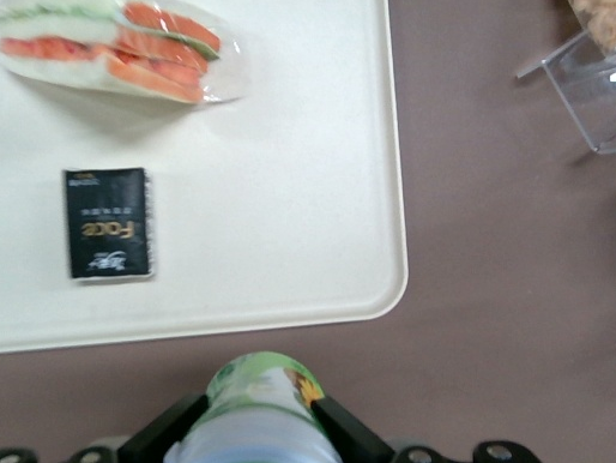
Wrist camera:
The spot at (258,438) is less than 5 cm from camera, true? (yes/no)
No
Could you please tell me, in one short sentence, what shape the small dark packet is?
The small dark packet is rectangular.
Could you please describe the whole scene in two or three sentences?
A pale tray rests on a brownish surface, carrying a small dark packet with printed lettering and what looks like a sandwich in clear wrapping. At the bottom, black gripper fingers hold a rounded item with a green and white patterned design. Part of a clear plastic container with light brown contents shows in the upper right corner.
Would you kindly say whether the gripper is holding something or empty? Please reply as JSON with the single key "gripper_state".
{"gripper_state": "holding something"}
